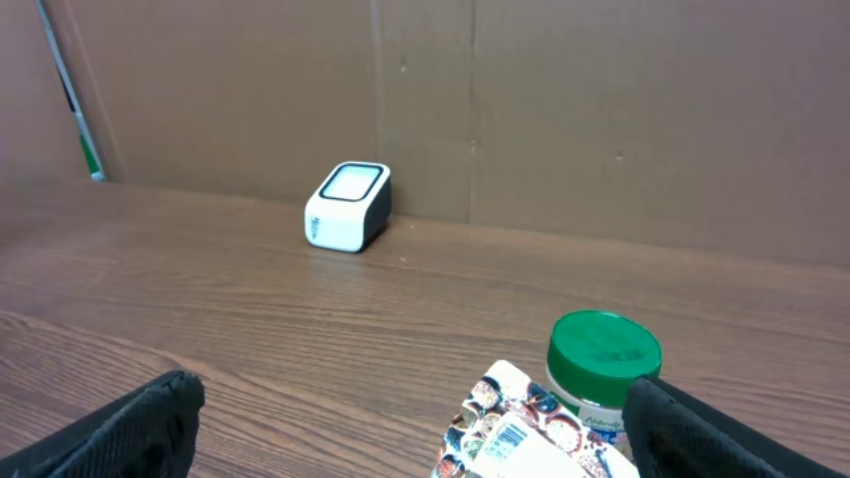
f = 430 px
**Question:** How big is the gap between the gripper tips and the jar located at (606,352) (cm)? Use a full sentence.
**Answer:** Right now, the jar located at (606,352) is 20.4 centimeters from the gripper tips.

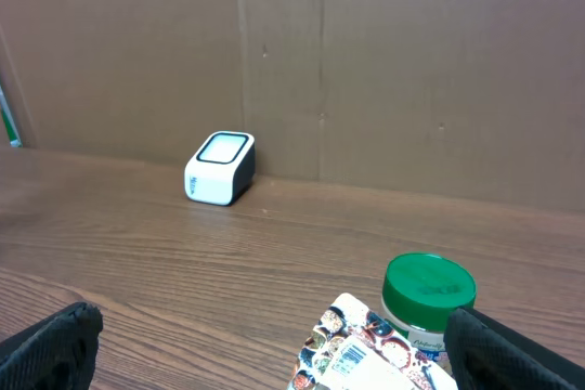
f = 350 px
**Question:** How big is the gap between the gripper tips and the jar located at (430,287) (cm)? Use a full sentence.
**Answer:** Right now, the jar located at (430,287) is 20.4 centimeters from the gripper tips.

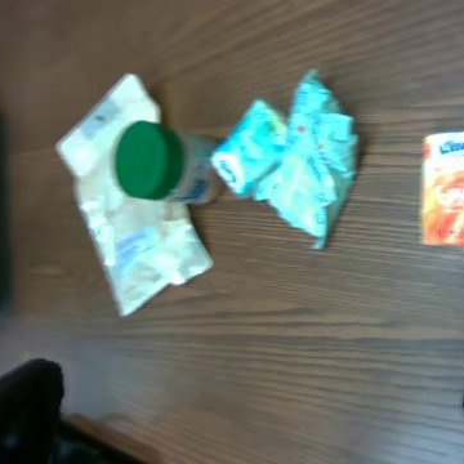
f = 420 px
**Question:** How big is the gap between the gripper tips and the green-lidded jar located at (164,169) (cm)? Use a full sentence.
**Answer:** Right now, the green-lidded jar located at (164,169) is 27.1 centimeters from the gripper tips.

